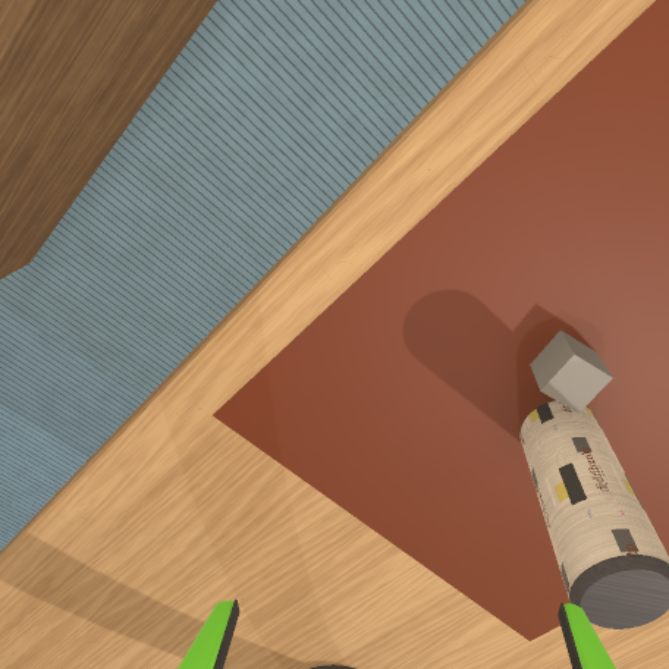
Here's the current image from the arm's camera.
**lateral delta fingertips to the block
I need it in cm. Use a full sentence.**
The lateral shift required before the jaws line up with the block is 10.0 centimetres right.

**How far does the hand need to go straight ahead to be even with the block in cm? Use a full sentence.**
The along-axis distance from the fingertips to the block works out to 18.9 centimetres.

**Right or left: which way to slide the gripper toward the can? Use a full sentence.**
Relative to my fingers, the can is on my right.

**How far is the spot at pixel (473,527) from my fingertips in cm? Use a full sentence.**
The separation between the fingertips and the spot at pixel (473,527) measures 31.6 centimetres.

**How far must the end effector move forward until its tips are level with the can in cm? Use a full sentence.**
For the fingertips to be even with the can, the arm must advance 11.3 centimetres.

